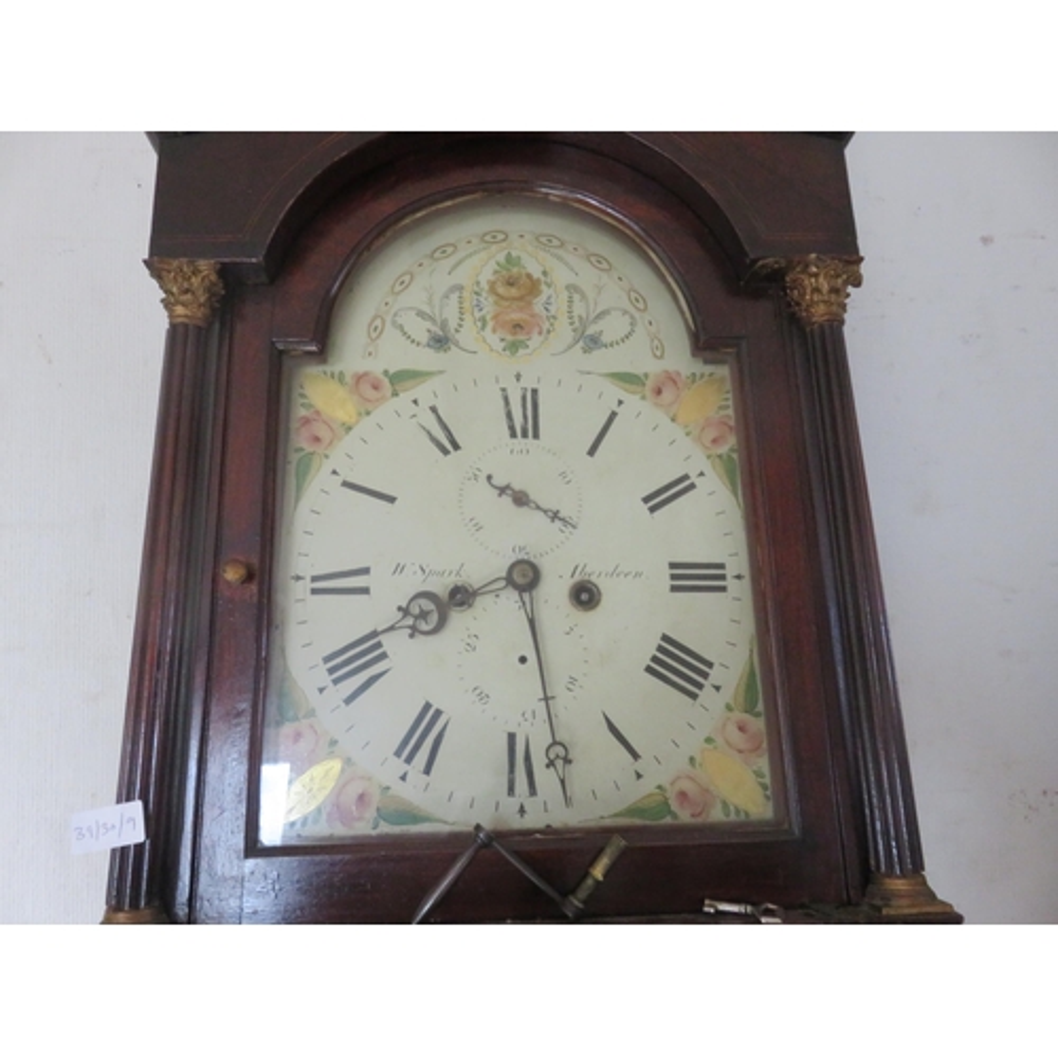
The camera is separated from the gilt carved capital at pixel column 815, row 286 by 1.013 meters.
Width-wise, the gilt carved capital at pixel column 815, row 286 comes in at 0.064 meters.
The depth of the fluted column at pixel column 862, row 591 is 0.953 meters.
